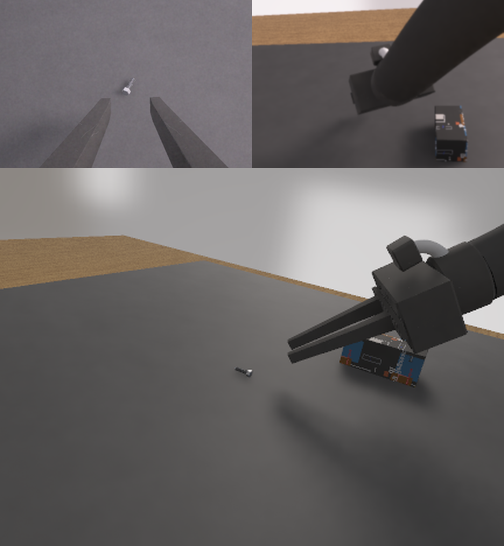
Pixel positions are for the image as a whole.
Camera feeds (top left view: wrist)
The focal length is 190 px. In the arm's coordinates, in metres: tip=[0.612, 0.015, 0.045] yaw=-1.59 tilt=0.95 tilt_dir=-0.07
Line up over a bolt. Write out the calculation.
Bolt: pixel (128, 86)
Spot straight below the gripper: (128, 131)
Gap right in the image ≈ 0.001 m
Gap up in the image ≈ 0.049 m
Image right, in the arm's axes = (cos(yaw), sin(yaw)) = (cos(-1.59), sin(-1.59)) = (-0.019, -1.000)
Image up, in the arm's axes = (-sin(yaw), cos(yaw)) = (1.000, -0.019)
Move = gap right · image right + gap up · image up = 0.001 · (-0.019, -1.000) + 0.049 · (1.000, -0.019) = (0.049, -0.002) m
Target = tip + move = (0.612, 0.015) + (0.049, -0.002) = (0.661, 0.013) m
Length of the move = √(0.049² + (-0.002)²) = 0.049 m
Lined up already (within 0.02 m)? 0.049 ≥ 0.02, so no
